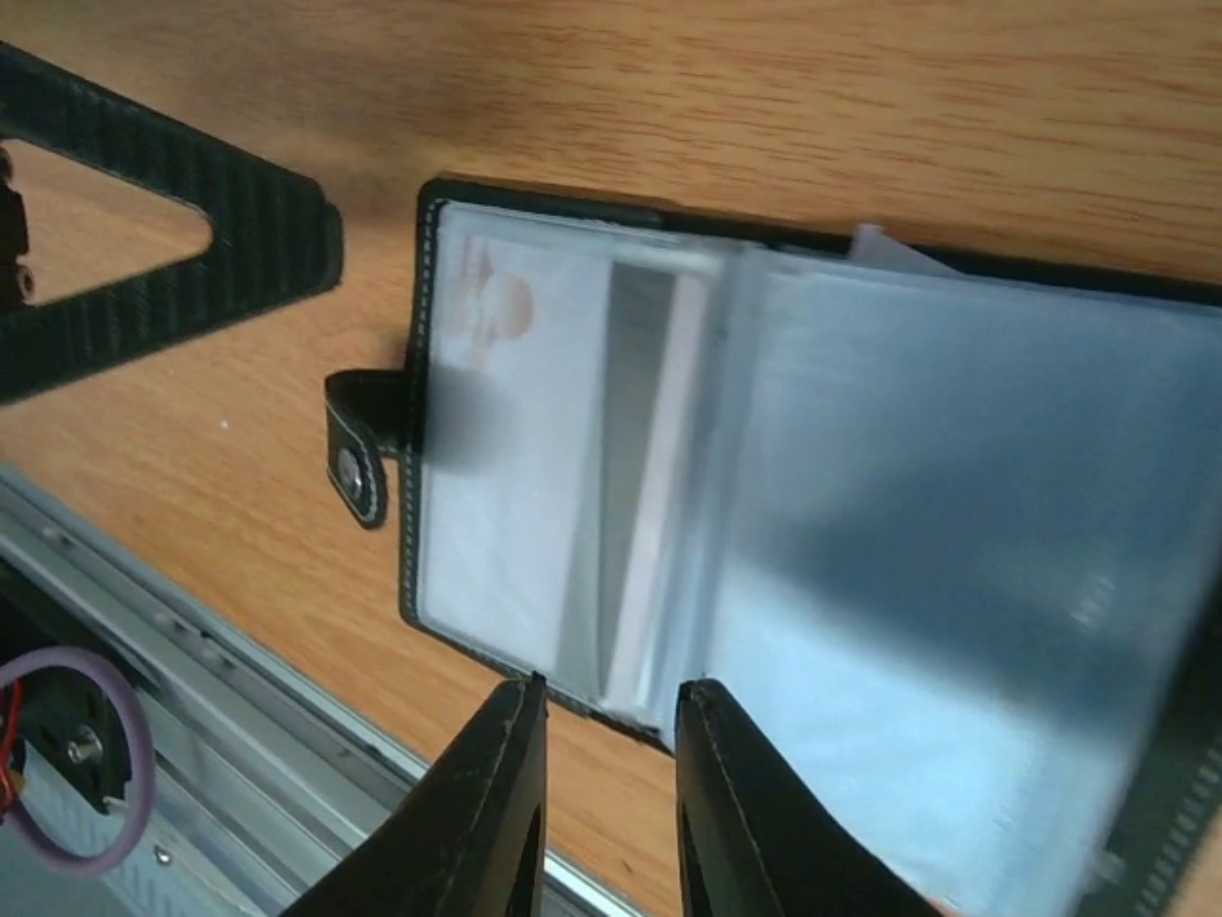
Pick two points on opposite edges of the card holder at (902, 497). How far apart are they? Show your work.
Actual span: about 14.3 cm
Edges: (337, 485), (1209, 617)
Span in pixels = sqrt((1209 - 337)^2 + (617 - 485)^2) = 882 px
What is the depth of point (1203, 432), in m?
0.090
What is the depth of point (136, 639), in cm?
27.4
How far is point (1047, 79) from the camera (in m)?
0.099
